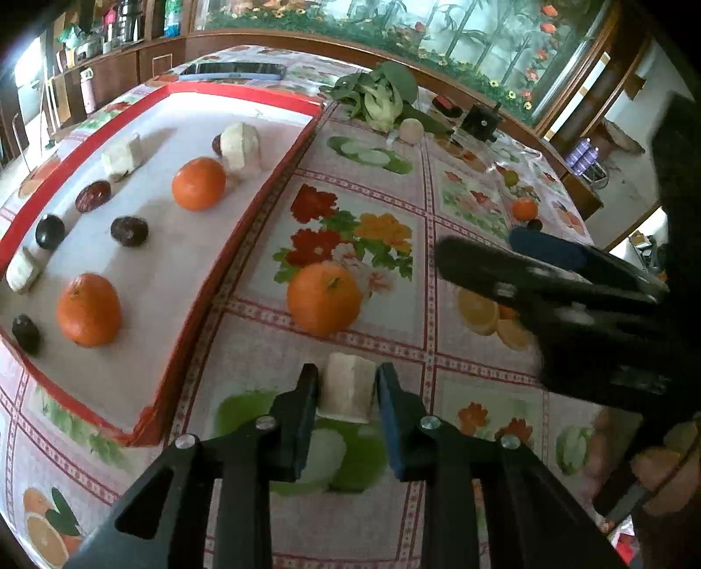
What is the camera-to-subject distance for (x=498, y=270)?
7.8cm

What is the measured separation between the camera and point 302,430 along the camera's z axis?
0.08 meters

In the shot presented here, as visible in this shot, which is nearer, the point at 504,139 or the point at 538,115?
the point at 504,139

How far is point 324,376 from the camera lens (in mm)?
111

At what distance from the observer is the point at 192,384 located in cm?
10.6

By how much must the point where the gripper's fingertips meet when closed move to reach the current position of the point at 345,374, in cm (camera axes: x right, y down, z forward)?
(0.0, -0.5, -2.3)

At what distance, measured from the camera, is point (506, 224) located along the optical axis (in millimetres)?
251

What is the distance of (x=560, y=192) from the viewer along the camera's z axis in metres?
0.38

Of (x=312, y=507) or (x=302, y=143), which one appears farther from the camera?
(x=302, y=143)

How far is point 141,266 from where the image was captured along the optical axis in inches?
4.71

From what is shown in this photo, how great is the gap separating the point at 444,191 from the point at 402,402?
21.8cm

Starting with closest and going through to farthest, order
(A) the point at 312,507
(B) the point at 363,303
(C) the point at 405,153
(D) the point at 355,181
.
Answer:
(A) the point at 312,507 < (B) the point at 363,303 < (D) the point at 355,181 < (C) the point at 405,153

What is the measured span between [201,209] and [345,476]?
0.17 m

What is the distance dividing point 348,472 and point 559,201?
53.4 cm

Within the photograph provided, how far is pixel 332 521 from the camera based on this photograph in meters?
0.09

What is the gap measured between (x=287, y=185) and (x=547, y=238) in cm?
18.1

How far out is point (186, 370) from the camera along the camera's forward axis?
108mm

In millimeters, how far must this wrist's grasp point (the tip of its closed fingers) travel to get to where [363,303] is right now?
41

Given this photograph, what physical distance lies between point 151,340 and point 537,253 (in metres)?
0.23

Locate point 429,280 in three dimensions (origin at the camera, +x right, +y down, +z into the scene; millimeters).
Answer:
(56, -14, 176)

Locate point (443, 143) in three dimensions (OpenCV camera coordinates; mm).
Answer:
(130, -212, 300)

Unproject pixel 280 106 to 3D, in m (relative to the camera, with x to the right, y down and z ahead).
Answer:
(-0.066, -0.196, 0.212)

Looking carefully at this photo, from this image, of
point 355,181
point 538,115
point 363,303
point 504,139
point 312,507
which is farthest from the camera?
point 538,115

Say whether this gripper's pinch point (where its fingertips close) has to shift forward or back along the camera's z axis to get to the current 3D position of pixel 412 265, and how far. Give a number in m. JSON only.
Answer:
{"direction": "forward", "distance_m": 0.046}

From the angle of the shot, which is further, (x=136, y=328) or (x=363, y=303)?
(x=363, y=303)

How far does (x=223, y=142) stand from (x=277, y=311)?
0.394 ft

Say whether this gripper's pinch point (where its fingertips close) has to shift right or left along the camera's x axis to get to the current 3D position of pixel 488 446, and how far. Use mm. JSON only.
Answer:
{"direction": "right", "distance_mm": 44}
